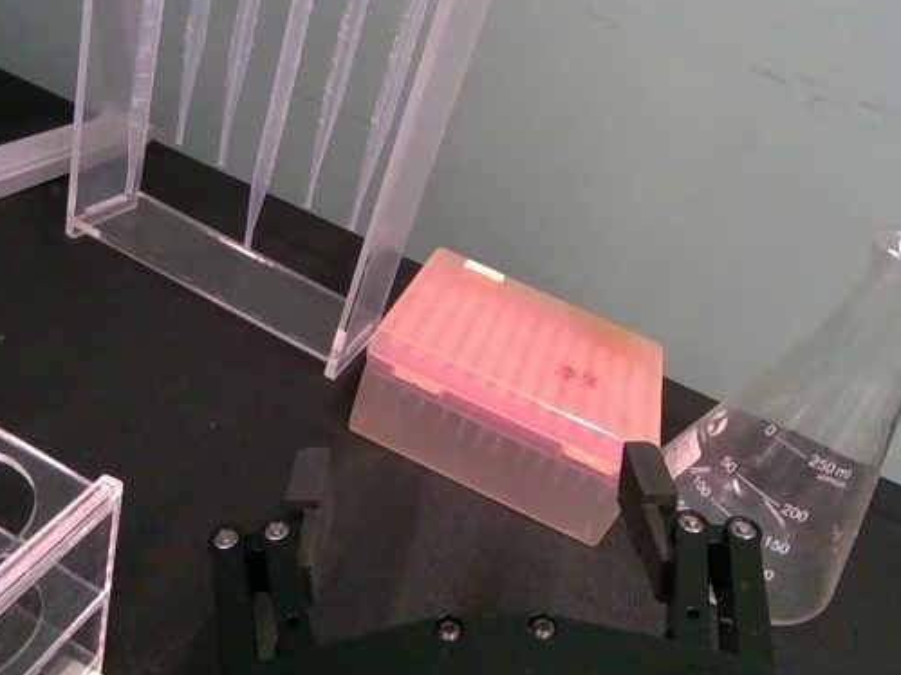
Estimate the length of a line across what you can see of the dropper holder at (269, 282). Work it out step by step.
Physical span ≈ 15.7 cm
Edges: (82, 41), (434, 161)
Span in the image = sqrt((434 - 82)^2 + (161 - 41)^2) = 372 px
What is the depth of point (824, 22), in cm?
55.4
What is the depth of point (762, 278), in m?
0.647
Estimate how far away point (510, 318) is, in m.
0.303
